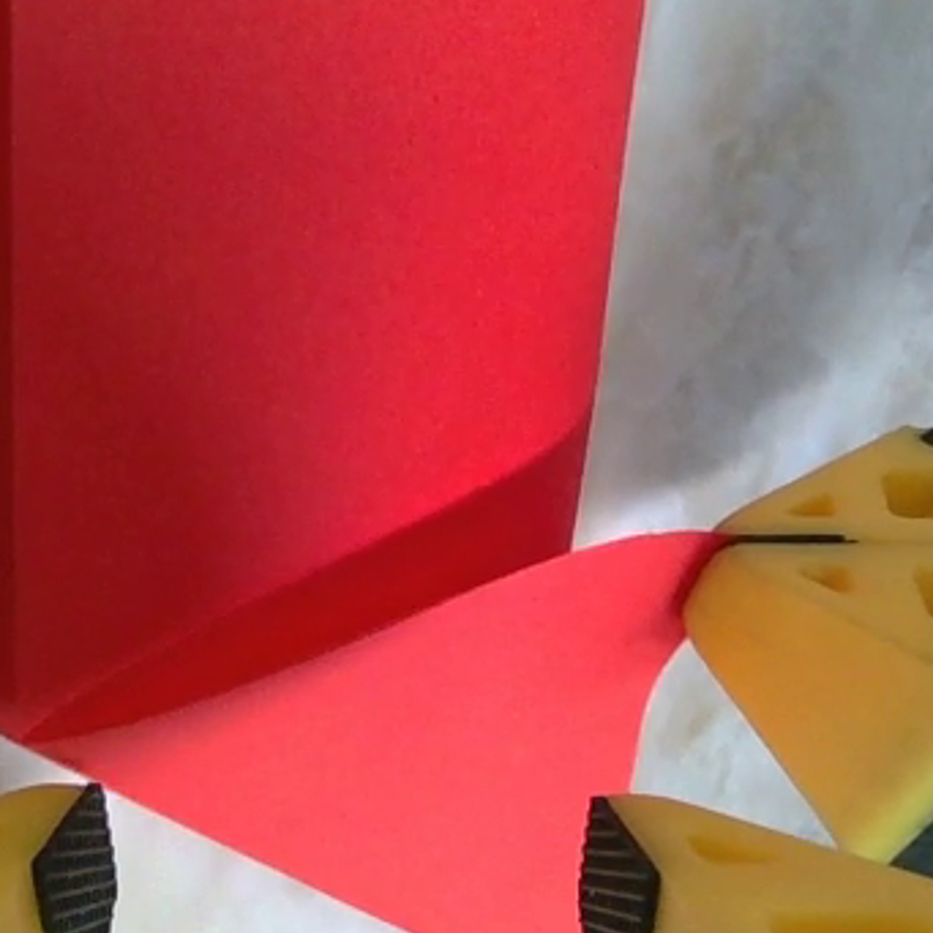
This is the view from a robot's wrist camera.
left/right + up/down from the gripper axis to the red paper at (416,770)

9 millimeters right, 28 millimeters down.

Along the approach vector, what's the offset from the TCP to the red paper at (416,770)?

About 40 millimeters.

